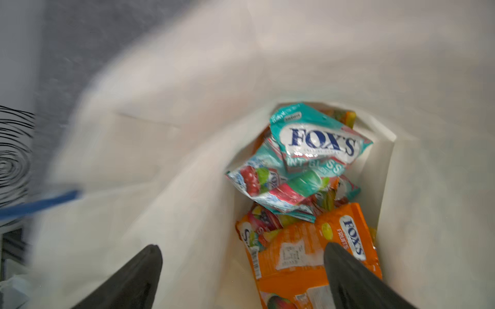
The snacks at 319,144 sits fifteen centimetres from the gripper's fingertips.
